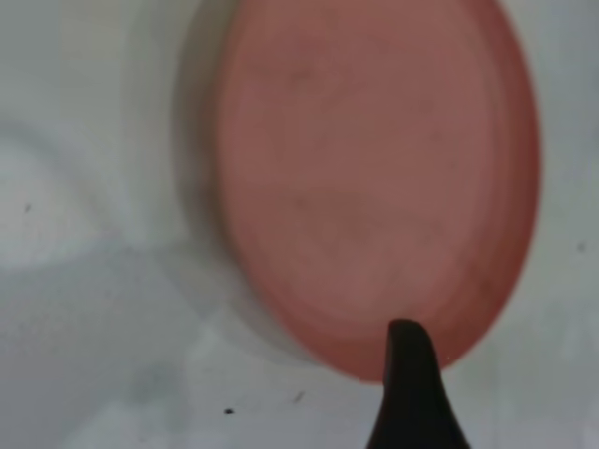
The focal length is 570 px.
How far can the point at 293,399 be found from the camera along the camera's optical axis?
24.5 cm

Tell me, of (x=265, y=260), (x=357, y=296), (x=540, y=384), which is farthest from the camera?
(x=540, y=384)

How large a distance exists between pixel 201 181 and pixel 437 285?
143 millimetres

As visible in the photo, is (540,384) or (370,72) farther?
(540,384)

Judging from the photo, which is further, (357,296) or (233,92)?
(357,296)

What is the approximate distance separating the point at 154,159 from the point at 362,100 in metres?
0.103

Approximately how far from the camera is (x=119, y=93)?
0.194 m

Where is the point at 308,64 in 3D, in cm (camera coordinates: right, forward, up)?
(0.1, 23.9, 7.0)

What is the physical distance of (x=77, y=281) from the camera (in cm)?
18.8

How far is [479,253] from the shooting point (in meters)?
0.313

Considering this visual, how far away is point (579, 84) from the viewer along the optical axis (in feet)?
1.245

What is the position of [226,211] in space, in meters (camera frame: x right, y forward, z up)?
(-0.030, 0.216, 0.007)

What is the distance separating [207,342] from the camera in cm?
21.8

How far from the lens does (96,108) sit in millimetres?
189

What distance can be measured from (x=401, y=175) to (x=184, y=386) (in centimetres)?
14.0

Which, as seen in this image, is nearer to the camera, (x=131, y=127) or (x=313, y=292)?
(x=131, y=127)

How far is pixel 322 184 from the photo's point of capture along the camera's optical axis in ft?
0.812

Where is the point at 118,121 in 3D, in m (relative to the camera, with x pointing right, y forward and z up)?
(-0.063, 0.194, 0.037)

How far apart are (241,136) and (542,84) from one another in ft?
0.720

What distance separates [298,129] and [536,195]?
0.512ft

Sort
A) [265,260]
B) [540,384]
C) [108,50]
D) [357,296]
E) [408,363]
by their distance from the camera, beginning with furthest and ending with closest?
[540,384]
[357,296]
[265,260]
[108,50]
[408,363]

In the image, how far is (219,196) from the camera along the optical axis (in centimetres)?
21.7

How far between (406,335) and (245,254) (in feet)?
0.376
